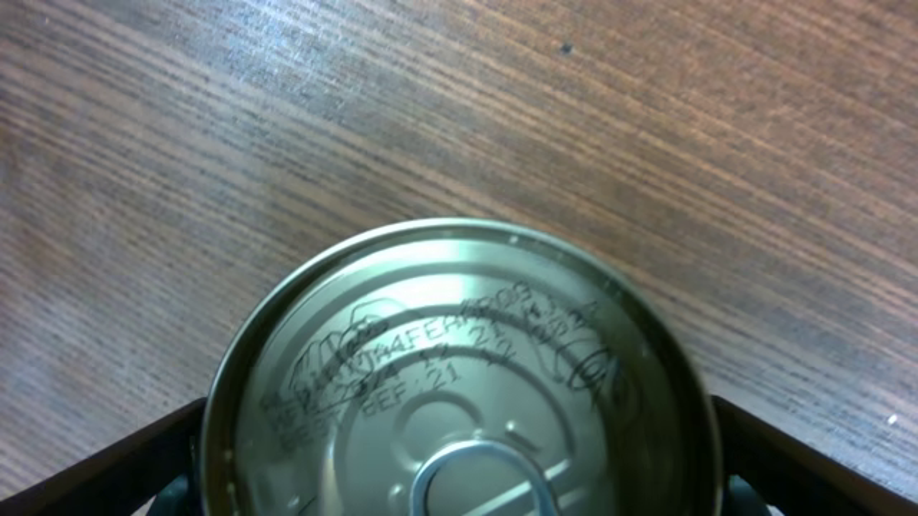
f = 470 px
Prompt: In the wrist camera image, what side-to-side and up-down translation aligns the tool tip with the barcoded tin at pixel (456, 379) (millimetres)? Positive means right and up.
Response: (0, 22)

